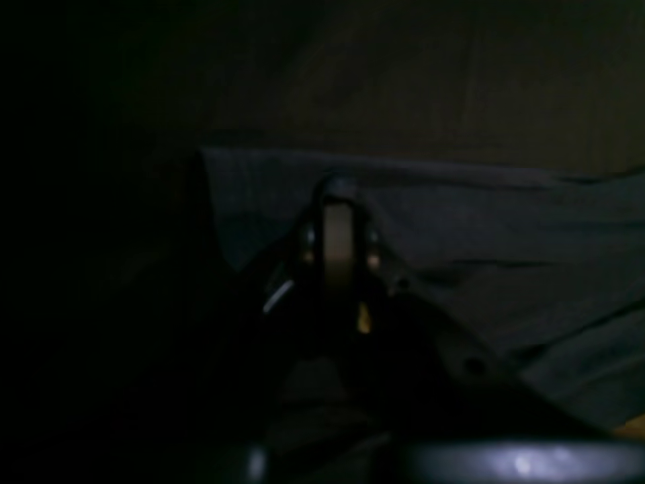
Please tell me the depth of the spot @ (x=499, y=243) as seen from the camera.
=> 25.6 centimetres
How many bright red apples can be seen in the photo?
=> There are no bright red apples to be seen.
distance from camera to pixel (x=455, y=56)?
=> 22.7 centimetres
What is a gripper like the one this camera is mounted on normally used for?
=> It is normally used for grasping and moving objects.
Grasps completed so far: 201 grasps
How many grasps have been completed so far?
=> So far, 201 grasps have been completed.
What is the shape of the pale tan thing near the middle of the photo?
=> It is a narrow upright strip, roughly rectangular.
